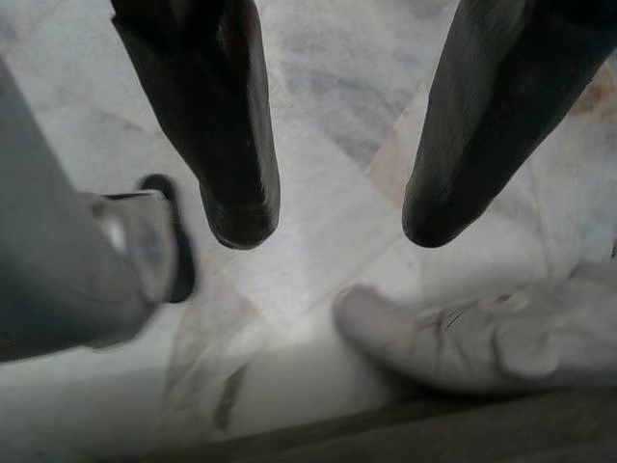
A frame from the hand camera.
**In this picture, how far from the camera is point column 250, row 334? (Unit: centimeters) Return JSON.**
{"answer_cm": 59.7}

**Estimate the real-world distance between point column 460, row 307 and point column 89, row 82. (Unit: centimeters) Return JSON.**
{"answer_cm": 64.8}

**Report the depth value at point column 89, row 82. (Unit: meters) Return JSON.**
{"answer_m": 0.587}

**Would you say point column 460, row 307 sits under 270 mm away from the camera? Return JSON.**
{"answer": false}

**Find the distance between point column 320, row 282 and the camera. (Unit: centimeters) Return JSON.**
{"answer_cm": 62.9}

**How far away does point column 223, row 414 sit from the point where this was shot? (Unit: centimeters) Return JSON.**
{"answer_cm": 57.3}

